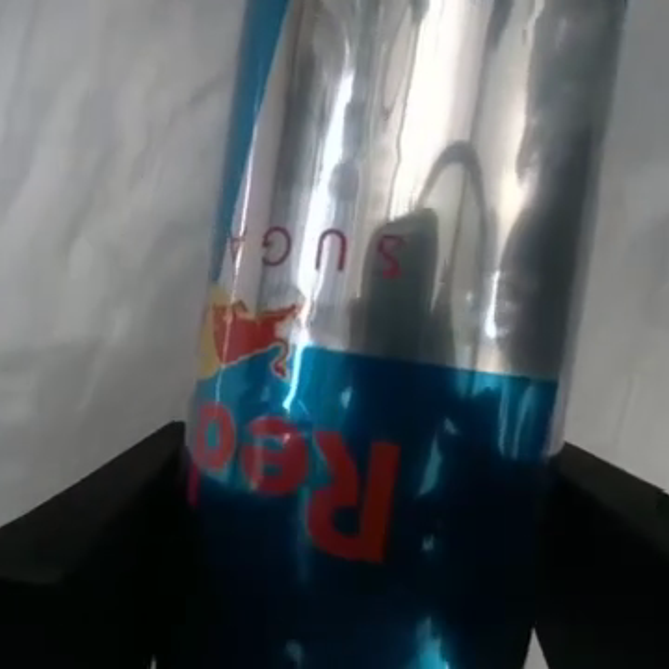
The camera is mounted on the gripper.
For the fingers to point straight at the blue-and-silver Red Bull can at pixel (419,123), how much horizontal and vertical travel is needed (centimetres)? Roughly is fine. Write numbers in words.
Right: one centimetre, up: six centimetres
